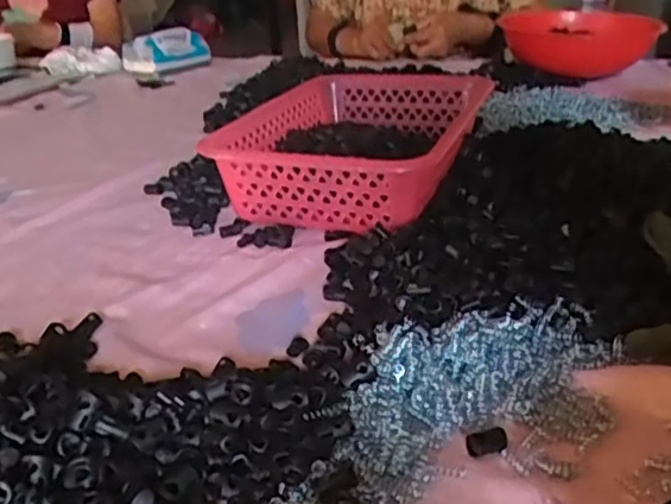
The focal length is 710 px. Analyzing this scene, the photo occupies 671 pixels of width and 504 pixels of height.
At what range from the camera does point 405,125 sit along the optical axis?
31.14 inches

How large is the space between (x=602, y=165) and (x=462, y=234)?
161 millimetres

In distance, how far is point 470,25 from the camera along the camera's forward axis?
50.50 inches

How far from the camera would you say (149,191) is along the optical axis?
2.373ft

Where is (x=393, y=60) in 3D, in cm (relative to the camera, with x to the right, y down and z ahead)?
(9.9, -32.5, 121.2)

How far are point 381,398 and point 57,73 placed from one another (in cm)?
111.6

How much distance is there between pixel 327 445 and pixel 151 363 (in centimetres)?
15.0

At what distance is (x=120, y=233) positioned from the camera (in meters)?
0.65

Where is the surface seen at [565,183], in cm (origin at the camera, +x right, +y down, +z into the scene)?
(20.2, -6.0, 62.5)

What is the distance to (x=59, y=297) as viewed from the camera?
541mm

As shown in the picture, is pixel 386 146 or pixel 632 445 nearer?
pixel 632 445

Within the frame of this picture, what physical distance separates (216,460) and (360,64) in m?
0.98

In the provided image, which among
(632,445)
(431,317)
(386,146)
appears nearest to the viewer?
(632,445)

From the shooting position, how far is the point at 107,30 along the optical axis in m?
1.58

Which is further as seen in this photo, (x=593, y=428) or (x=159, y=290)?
(x=159, y=290)

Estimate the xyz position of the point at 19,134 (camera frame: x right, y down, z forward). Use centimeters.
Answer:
(-42.1, -15.6, 95.3)

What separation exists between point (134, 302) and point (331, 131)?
0.966ft

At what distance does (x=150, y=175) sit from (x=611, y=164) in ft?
1.51

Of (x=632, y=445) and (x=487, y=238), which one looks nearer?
(x=632, y=445)

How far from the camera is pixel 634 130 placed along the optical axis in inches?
31.65

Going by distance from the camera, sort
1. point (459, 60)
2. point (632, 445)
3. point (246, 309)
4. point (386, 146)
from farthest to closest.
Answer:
1. point (459, 60)
2. point (386, 146)
3. point (246, 309)
4. point (632, 445)

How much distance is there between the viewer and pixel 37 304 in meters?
0.53

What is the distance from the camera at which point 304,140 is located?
70.5 centimetres
